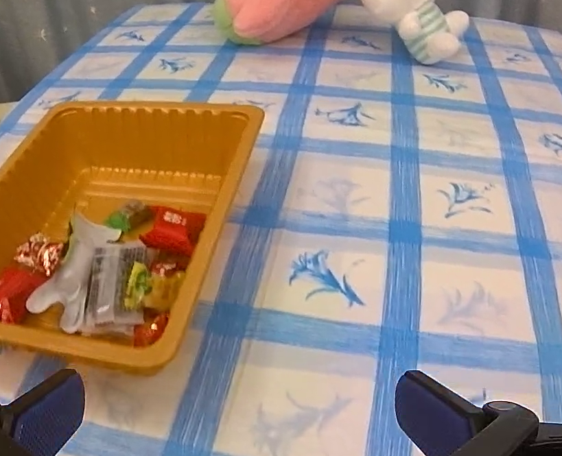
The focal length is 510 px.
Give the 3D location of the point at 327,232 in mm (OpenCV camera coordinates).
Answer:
(38, 4, 421)

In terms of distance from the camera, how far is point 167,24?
0.783 meters

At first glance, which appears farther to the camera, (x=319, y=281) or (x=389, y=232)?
(x=389, y=232)

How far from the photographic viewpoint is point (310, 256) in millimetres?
402

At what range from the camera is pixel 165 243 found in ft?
1.252

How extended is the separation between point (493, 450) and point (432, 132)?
48.3 cm

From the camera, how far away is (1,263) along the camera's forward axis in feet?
1.237

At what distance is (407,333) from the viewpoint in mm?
345

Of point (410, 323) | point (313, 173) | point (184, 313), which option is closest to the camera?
point (184, 313)

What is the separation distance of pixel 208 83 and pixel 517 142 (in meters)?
0.368

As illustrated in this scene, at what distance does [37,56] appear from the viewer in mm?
1017

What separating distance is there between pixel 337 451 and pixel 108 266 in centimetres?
21.0

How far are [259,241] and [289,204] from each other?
51 millimetres

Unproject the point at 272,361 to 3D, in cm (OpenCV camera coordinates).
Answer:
(-0.5, 8.8, 33.3)

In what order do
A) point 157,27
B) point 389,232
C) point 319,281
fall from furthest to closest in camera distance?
point 157,27, point 389,232, point 319,281

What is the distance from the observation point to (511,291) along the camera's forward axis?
370mm

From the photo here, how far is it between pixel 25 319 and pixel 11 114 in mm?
360

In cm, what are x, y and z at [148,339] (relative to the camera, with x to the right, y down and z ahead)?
(-8.5, 7.2, 31.9)

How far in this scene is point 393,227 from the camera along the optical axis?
42.4cm

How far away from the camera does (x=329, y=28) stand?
0.738m

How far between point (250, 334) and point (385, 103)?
334mm

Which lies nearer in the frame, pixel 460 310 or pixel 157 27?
pixel 460 310

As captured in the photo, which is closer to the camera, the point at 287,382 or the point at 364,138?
the point at 287,382
